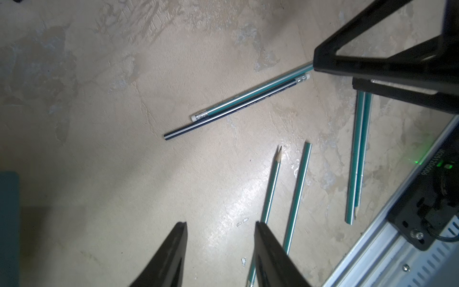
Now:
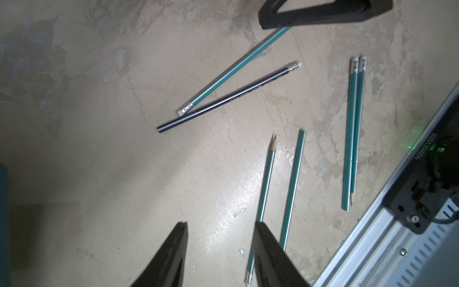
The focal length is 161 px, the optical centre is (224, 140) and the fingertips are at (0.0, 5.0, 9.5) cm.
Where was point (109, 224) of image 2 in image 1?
[113, 229]
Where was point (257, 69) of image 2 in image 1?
[265, 80]
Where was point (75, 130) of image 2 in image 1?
[83, 135]
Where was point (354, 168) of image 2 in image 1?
[359, 182]
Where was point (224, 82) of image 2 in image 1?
[231, 92]
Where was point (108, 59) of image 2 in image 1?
[118, 66]
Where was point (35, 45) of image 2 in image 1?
[47, 50]
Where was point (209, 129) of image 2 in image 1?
[215, 138]
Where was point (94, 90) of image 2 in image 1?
[103, 96]
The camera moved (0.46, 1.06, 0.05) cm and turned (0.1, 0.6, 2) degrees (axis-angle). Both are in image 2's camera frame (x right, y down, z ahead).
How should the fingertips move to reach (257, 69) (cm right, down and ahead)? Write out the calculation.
Same point in image 1: (265, 80)
Lens distortion: small, but non-square pixels can throw off triangulation
Depth by eye ≈ 19.1 cm
Right of the camera ≈ 4.0 cm
Down from the camera ≈ -7.9 cm
Offset = (right, down, depth) - fingertips = (4.0, -7.9, 19.1) - (0.0, 5.0, 9.5) = (4.0, -12.9, 9.6) cm
Between the fingers? no
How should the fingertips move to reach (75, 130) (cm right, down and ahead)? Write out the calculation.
Same point in image 1: (83, 135)
Lens distortion: small
Corrected for the turn = (83, 135) rotated by (-0.1, -0.6, -2) degrees = (80, 140)
Disparity in y = 140 - 130 = 10 px
Pixels from centre = 140 - 140 = 0 px
Depth = (focal length * move down - pixels from centre * move ahead) / disparity = (161 * 1.06 - 0 * 0.05) / 10 = (170.66 - 0) / 10 = 170.66 / 10 = 17.1 cm
Right of the camera = (x - centre x) * depth / focal length = (75 - 224) * 17.1 / 161 = -15.8 cm
Down from the camera = (y - centre y) * depth / focal length = (130 - 140) * 17.1 / 161 = -1.1 cm
Offset = (right, down, depth) - fingertips = (-15.8, -1.1, 17.1) - (0.0, 5.0, 9.5) = (-15.8, -6.1, 7.6) cm
Between the fingers? no
